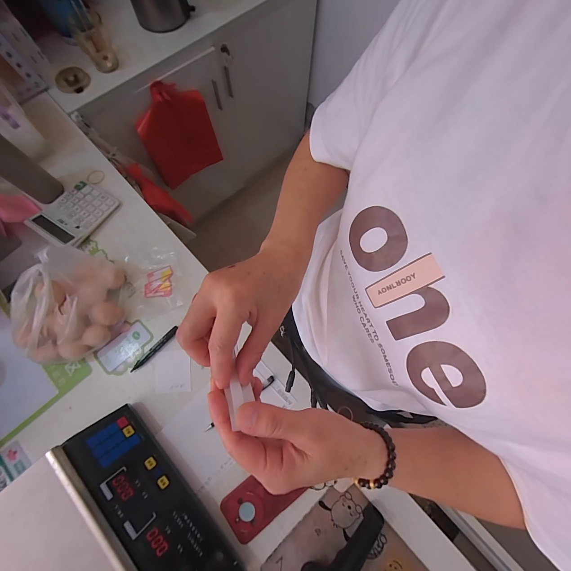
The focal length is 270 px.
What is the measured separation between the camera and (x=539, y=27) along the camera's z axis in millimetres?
129

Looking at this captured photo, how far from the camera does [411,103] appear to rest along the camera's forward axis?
0.174 m

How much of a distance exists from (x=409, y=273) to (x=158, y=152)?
1000mm

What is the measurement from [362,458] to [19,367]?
0.799m

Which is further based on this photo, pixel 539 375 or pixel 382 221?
pixel 382 221

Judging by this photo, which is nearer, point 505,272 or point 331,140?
point 505,272

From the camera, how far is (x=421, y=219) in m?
0.182

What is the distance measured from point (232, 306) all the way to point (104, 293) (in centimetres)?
48.9

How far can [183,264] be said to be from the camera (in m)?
0.604

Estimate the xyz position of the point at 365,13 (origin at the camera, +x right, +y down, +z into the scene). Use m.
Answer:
(0.343, -1.164, 1.162)

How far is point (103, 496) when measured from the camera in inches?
16.01

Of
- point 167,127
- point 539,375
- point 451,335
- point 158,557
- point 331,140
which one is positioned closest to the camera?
point 539,375

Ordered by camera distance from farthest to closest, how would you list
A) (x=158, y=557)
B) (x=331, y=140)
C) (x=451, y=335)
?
(x=158, y=557)
(x=331, y=140)
(x=451, y=335)

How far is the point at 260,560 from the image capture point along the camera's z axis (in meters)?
0.465

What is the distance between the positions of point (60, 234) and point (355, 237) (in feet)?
2.188

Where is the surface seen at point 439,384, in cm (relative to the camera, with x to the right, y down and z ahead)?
(10.4, 6.7, 18.4)

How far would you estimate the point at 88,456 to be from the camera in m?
0.428

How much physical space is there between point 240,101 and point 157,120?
37.1 centimetres

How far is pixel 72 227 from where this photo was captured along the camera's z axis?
23.62 inches

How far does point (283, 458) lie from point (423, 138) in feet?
0.770

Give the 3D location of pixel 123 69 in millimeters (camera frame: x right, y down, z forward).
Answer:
(-431, -573, 722)

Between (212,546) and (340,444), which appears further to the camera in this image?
(212,546)

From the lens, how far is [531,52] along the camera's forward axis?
133mm
